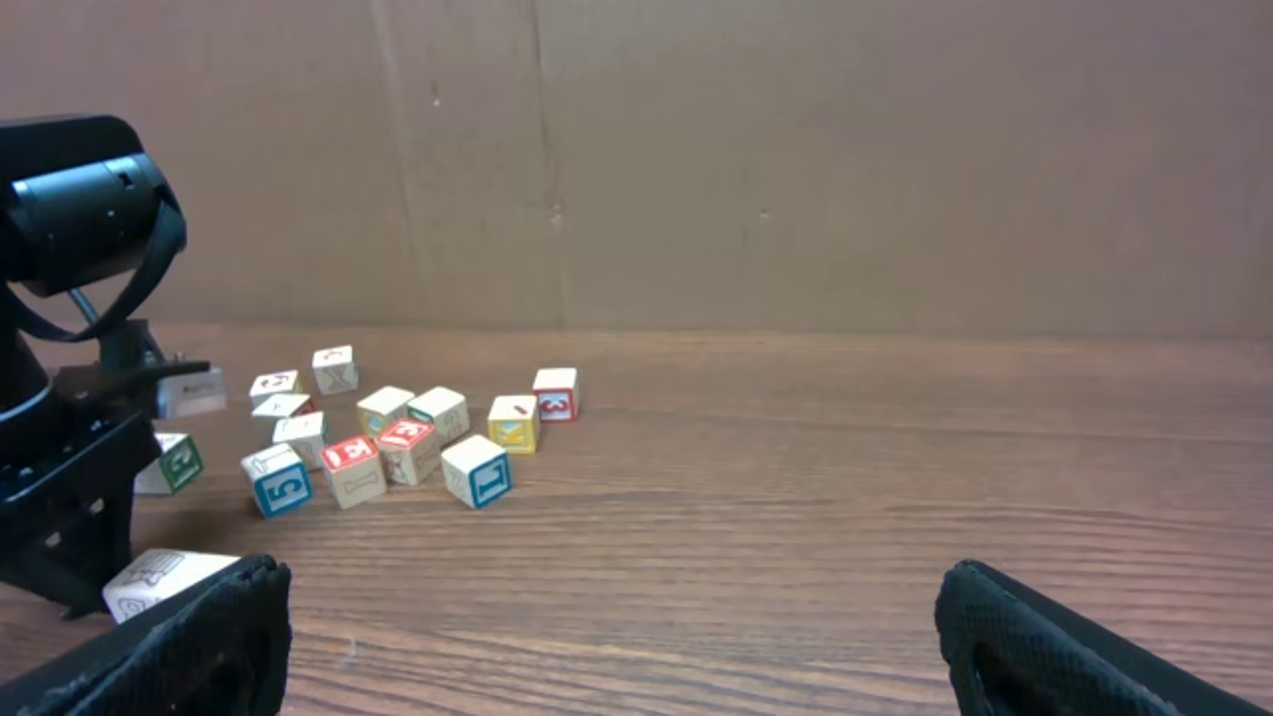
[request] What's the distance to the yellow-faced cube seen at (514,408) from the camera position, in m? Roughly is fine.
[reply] It's 0.45 metres away.
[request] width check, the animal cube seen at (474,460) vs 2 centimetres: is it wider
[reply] Yes
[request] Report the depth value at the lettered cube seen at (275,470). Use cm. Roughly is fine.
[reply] 40 centimetres, roughly.
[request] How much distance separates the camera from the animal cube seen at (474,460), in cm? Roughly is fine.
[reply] It's roughly 40 centimetres from the lens.
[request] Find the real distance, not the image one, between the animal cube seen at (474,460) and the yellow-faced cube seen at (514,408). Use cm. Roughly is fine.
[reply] Roughly 6 centimetres in a straight line.
